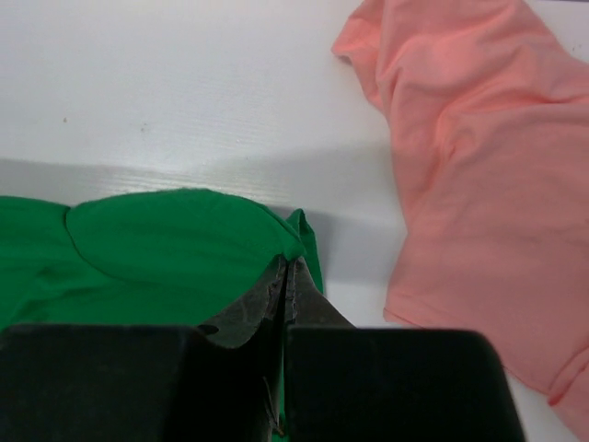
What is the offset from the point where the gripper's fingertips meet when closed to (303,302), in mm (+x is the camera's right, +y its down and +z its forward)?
(6, 3, -56)

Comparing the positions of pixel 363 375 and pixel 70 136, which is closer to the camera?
pixel 363 375

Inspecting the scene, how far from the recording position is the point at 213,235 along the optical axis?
27.5 cm

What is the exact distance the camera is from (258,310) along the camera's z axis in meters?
0.088

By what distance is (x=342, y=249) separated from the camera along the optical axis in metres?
0.315

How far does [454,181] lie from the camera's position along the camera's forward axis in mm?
282

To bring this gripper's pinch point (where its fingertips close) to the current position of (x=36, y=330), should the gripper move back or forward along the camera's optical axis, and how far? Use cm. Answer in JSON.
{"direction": "back", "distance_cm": 11.5}

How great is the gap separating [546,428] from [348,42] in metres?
0.357

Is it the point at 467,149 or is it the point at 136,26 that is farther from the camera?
the point at 136,26

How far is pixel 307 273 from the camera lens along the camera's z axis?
121 millimetres

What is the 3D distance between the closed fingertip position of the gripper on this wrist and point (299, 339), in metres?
0.116

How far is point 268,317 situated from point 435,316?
0.805 ft

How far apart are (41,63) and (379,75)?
323mm

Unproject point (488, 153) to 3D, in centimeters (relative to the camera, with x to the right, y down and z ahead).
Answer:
(14.2, -5.0, 27.5)

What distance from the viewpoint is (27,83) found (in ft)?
1.146

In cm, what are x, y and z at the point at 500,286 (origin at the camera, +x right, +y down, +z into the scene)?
(16.1, 5.5, 29.2)

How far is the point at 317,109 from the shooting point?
0.319 metres

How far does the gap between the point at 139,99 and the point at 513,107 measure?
32.0 cm

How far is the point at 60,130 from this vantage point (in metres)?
0.345

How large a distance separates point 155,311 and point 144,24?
268mm

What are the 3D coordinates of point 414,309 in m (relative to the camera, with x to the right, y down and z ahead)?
(0.092, 0.074, 0.294)

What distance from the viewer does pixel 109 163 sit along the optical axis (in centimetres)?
33.9

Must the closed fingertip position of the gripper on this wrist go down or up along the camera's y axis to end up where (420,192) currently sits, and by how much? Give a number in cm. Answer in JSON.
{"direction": "up", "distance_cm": 4.0}

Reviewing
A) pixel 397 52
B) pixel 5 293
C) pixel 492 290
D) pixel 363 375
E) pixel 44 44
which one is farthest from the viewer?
pixel 44 44

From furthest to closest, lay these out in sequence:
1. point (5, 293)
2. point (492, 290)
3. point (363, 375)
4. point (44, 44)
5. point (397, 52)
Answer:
1. point (44, 44)
2. point (5, 293)
3. point (492, 290)
4. point (397, 52)
5. point (363, 375)

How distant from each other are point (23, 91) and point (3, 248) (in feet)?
0.519

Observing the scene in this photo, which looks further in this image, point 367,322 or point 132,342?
point 367,322
